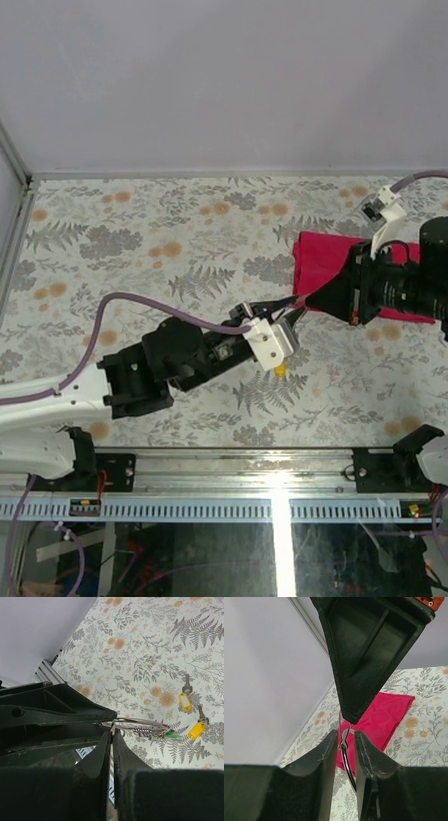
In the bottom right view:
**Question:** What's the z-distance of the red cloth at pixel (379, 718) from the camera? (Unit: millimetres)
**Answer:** 571 mm

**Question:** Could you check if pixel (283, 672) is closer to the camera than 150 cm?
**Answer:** yes

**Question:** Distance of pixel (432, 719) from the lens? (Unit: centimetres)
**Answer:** 48.8 cm

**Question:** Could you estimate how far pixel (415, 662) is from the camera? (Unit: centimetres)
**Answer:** 69.8 cm

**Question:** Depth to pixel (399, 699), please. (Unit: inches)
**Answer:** 23.2 in

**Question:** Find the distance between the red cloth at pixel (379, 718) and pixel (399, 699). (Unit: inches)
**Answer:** 3.8 in

